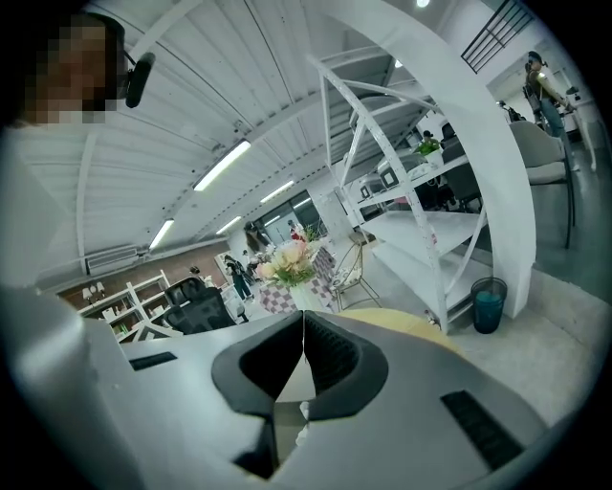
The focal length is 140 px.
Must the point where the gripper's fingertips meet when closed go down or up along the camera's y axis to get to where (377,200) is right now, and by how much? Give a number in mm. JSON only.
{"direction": "up", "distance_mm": 385}

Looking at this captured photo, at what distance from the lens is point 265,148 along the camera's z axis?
8.709 ft

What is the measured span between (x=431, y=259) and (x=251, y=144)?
8.920 ft

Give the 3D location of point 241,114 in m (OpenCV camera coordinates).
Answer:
(-0.919, -1.808, 1.569)

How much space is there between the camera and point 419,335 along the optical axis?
0.866 ft

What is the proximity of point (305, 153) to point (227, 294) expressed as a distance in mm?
4022

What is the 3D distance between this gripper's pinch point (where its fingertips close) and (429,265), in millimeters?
918

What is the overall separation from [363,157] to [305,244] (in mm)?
1423

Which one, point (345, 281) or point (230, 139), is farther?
point (230, 139)

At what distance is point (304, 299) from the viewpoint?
0.421 m

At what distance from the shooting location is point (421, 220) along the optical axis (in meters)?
0.612

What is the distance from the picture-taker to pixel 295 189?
184.04 inches

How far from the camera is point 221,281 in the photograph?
4.695 meters

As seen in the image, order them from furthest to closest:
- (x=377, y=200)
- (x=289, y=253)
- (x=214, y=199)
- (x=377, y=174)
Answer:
(x=214, y=199)
(x=377, y=174)
(x=377, y=200)
(x=289, y=253)

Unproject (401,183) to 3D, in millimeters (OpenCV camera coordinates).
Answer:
(475, -286, 615)

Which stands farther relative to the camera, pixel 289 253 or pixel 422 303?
pixel 422 303

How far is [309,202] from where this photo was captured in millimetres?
4909

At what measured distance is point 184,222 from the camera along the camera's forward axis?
11.163 ft

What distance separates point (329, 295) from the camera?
1.212 metres

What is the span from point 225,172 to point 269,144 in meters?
1.095

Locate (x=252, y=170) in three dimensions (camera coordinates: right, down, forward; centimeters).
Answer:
(-129.2, -171.0, 321.7)

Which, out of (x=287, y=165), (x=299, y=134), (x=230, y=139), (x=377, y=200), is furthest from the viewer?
(x=287, y=165)

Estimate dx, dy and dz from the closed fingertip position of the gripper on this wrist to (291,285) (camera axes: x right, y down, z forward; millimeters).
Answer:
(-35, 78, 301)

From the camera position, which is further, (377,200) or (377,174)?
(377,174)

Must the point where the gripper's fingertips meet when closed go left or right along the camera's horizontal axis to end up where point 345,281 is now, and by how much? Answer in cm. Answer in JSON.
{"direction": "right", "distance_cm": 37.7}

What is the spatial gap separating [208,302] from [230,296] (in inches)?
81.17

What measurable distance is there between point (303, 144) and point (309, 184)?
75.95 inches
